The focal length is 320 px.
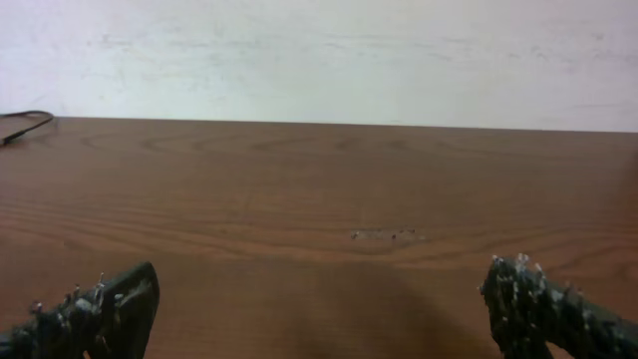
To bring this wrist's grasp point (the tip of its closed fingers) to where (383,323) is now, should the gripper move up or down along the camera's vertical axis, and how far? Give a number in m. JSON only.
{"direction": "down", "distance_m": 0.084}

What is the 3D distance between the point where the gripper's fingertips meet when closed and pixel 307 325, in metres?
0.189

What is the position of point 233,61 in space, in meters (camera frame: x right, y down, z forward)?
(-0.144, -0.205, 0.567)

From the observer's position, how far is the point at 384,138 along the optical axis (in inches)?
21.98

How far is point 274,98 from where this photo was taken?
597 mm

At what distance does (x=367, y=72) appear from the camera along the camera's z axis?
561 mm

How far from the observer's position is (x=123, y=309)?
7.6cm

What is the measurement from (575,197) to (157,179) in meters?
0.555

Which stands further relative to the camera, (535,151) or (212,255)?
(535,151)

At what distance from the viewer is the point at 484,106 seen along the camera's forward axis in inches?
22.68

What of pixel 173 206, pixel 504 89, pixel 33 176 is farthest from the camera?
pixel 504 89

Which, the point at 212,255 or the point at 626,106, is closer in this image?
the point at 212,255

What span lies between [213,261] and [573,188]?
0.463 metres

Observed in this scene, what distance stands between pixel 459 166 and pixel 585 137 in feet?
0.918

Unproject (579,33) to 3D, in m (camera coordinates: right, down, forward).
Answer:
(0.418, -0.229, 0.508)

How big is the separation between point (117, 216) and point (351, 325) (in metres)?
0.298

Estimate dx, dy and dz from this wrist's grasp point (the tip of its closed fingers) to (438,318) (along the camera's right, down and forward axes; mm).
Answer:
(102, 82, 172)

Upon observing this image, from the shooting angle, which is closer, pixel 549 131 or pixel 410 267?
pixel 410 267

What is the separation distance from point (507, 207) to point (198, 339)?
1.206 feet

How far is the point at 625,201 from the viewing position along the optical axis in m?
0.404

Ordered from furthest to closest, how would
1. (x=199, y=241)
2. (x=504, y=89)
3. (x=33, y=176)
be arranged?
(x=504, y=89), (x=33, y=176), (x=199, y=241)

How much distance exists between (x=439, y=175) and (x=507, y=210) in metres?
0.100

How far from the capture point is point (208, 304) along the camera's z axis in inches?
11.00

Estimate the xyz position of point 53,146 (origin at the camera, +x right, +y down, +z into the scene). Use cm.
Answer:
(-43.8, -5.3, 53.4)

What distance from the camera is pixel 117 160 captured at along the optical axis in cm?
49.4

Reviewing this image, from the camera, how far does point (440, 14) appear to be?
1.666ft

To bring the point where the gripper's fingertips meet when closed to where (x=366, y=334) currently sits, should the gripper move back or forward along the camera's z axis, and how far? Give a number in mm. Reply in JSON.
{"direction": "forward", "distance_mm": 161}
